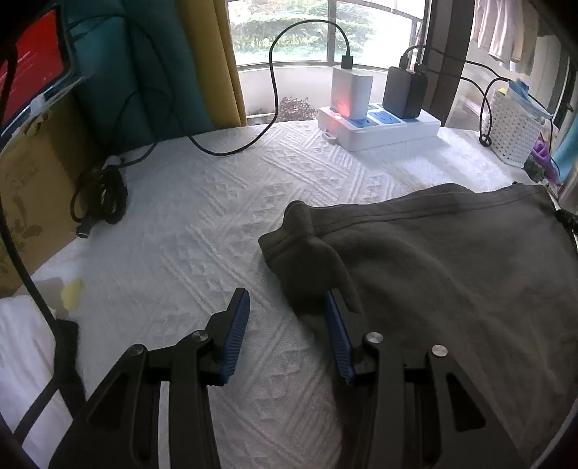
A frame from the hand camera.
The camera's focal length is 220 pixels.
Tell me the distance from the camera to the spot at pixel x=200, y=150. Give it in cm. Roughly is fine. Just the number.
22
Depth of the spot at pixel x=320, y=91 from the viewer in cm? Roughly is fine. Just the number.
141
Can you measure the spot at pixel x=315, y=254 to the spot at pixel x=105, y=175 in cm? Roughly is fine. Just the number.
23
Along the viewing direction, how far away is the spot at pixel x=105, y=175 in cm? Roughly is fine. Just the number.
17
Tell me how far into the scene the spot at pixel x=452, y=157 sits, measured from the camera. Give it in cm. Roughly is fine. Just the number.
23
dist the spot at pixel x=320, y=91 to the spot at pixel x=353, y=125 in cm? Roughly is fine. Just the number.
157
